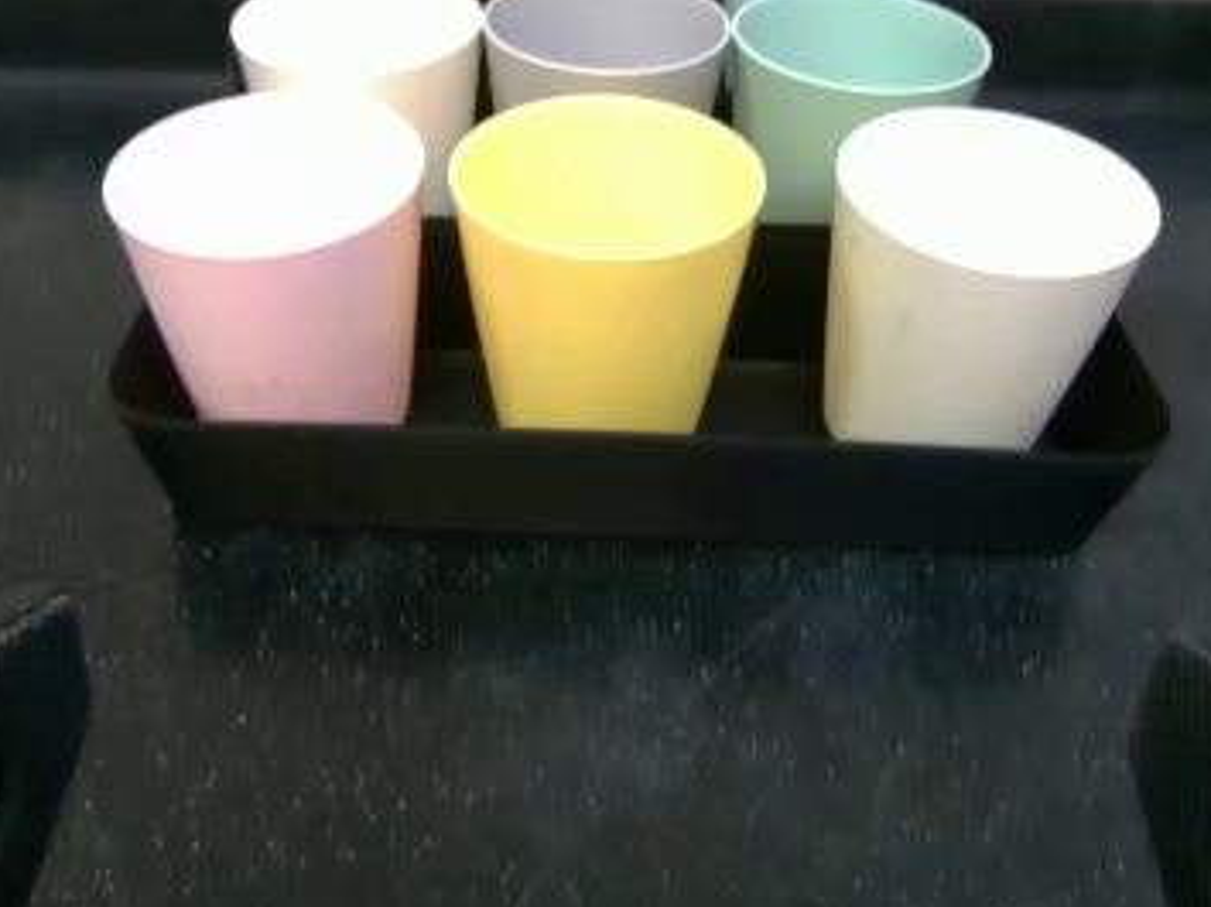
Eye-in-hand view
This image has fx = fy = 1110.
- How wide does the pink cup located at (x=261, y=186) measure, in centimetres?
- Roughly 6.5 centimetres.
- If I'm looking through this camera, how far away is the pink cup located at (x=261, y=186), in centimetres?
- About 28.1 centimetres.
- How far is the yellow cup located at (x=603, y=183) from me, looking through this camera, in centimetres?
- 30.1 centimetres, roughly.
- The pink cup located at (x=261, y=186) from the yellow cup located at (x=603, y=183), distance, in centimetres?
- Estimated: 9.0 centimetres.
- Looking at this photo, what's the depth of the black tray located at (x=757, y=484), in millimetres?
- Its depth is about 267 millimetres.
